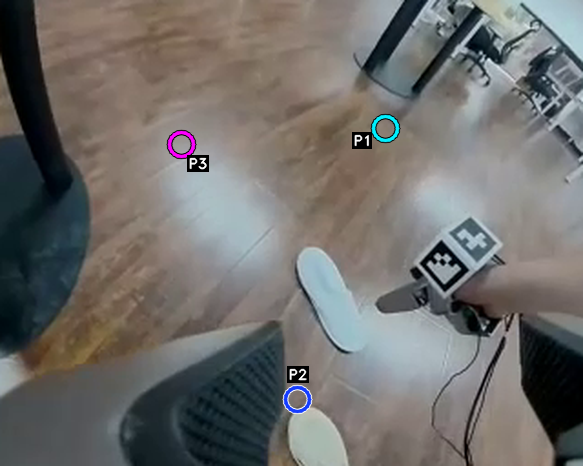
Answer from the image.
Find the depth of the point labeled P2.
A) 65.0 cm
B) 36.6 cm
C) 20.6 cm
A
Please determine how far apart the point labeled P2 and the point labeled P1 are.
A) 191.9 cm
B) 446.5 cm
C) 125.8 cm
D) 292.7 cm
C
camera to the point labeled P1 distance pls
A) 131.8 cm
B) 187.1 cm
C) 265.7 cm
A
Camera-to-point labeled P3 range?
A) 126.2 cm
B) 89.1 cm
B
